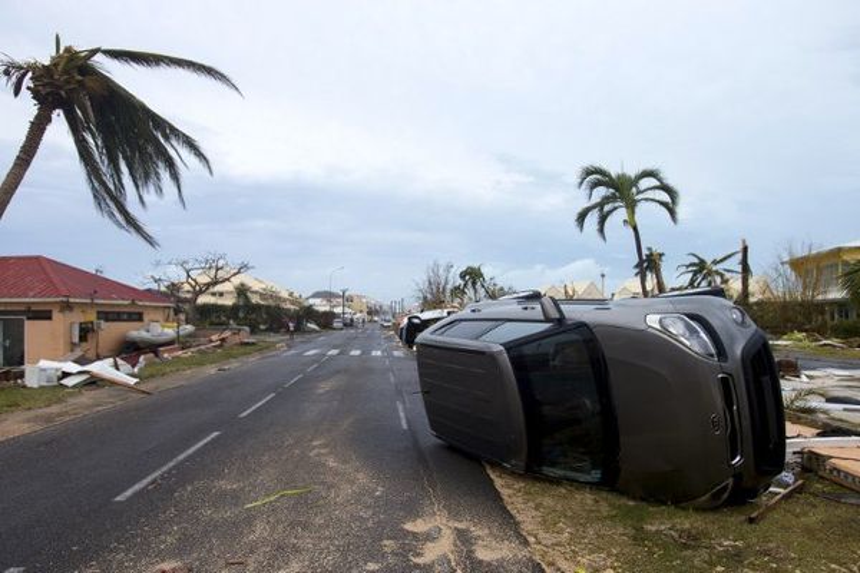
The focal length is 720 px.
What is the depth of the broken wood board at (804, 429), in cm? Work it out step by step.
Edge pixels: (785, 424), (819, 432)
Real size ≈ 37.8 cm
Size in pixels = √((819 − 785)² + (432 − 424)²) = 35 px
Depth = focal length × real size / size in pixels = 720 × 37.8 / 35 = 777.6 cm
